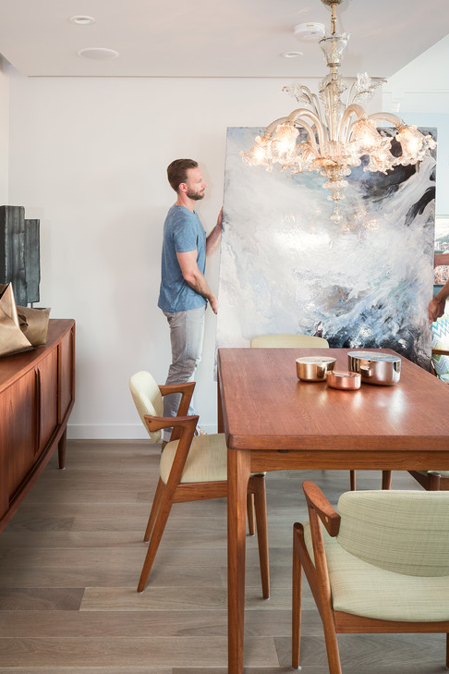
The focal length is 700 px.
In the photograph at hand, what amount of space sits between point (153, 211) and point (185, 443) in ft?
9.14

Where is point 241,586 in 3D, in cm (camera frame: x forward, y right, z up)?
(217, 5, -79)

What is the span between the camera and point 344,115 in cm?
311

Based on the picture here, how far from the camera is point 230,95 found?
5.01m

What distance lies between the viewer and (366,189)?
4860mm

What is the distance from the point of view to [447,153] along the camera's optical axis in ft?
26.5

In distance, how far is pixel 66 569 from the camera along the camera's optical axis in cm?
293

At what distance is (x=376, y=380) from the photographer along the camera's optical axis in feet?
9.59

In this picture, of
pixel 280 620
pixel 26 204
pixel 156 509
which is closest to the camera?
pixel 280 620

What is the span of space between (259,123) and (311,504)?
12.3 feet

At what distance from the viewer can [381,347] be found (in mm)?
4878

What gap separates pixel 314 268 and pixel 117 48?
1.88 meters

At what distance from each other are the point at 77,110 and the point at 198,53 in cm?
110

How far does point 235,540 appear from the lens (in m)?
2.14

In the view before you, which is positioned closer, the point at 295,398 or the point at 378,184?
the point at 295,398

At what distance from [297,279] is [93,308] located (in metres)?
1.49

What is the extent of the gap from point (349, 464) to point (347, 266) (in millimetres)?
2897

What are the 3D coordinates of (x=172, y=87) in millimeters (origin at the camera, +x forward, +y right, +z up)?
(4984, -368, 1738)

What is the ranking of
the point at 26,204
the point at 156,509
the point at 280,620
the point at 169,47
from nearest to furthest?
the point at 280,620, the point at 156,509, the point at 169,47, the point at 26,204

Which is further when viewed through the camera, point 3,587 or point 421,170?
point 421,170

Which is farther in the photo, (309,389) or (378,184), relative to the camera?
(378,184)

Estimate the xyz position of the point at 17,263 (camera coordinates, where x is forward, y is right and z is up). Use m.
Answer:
(4.34, -1.29, 0.46)

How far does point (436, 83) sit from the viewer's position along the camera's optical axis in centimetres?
663
